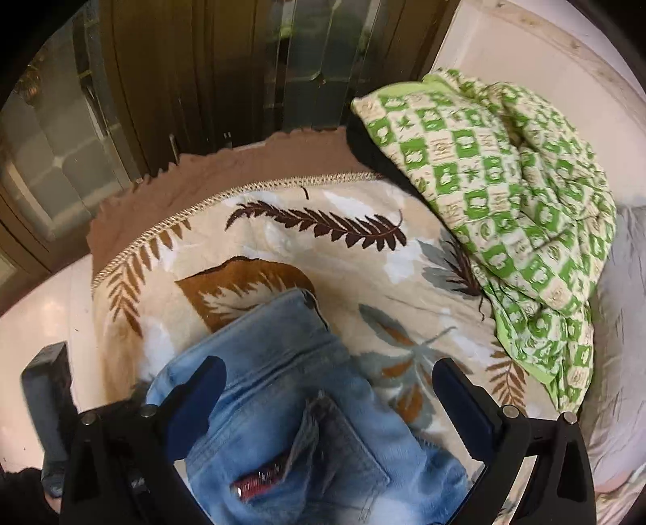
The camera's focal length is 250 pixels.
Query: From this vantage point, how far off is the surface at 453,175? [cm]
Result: 28.8 centimetres.
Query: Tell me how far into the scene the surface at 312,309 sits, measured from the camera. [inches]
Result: 7.6 inches.
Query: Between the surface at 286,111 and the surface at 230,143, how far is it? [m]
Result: 0.198 metres.
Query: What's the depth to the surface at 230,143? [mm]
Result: 631 millimetres.
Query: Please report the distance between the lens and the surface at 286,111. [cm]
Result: 61.8 centimetres.
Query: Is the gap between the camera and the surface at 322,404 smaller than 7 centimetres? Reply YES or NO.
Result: NO.
